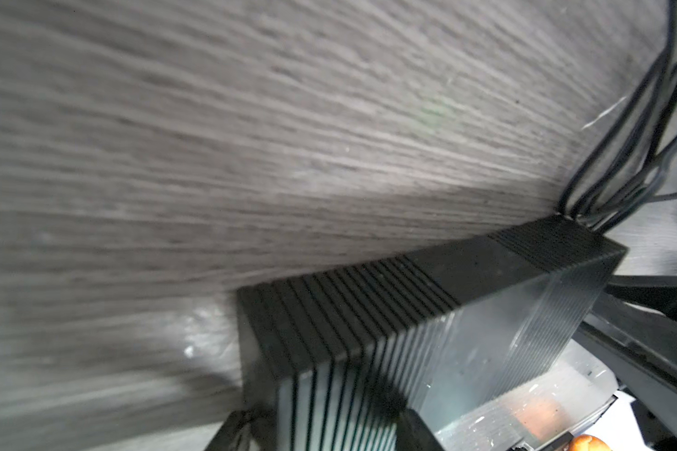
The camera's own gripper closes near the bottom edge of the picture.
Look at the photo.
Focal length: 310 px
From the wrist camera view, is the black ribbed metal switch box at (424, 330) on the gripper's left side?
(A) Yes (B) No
(B)
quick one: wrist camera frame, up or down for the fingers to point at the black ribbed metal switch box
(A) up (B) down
(A)
